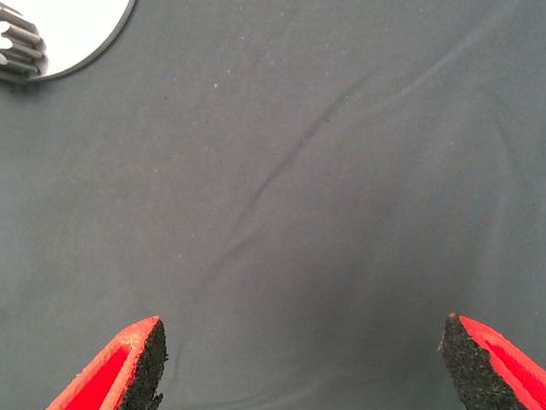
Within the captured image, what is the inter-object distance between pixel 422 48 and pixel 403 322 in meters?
0.154

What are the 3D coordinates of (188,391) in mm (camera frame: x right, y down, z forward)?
(-53, 117, 254)

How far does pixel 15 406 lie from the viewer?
257 mm

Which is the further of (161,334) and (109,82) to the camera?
(109,82)

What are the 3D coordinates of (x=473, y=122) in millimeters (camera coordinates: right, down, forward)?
(109, -45, 231)

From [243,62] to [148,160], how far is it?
0.076m

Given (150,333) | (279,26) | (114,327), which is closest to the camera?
(150,333)

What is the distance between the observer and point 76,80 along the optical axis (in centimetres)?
23.3

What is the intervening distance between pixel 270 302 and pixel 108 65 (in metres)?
0.162

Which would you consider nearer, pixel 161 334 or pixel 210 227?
pixel 161 334

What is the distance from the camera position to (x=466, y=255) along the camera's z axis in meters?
0.239

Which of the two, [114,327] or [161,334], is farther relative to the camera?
[114,327]

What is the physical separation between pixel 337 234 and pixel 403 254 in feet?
0.131

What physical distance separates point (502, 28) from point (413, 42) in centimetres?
4.6

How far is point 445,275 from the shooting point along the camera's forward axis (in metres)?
0.240

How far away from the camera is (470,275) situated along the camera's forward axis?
240 mm

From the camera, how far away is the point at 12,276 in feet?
0.810

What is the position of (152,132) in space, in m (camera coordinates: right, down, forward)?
(-0.067, -0.040, 0.236)

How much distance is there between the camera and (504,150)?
0.232 meters

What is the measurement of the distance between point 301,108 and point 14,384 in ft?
0.810

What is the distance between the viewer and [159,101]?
23.4cm

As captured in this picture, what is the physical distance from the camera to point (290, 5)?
0.227 metres

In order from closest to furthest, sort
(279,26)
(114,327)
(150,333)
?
(150,333) → (279,26) → (114,327)
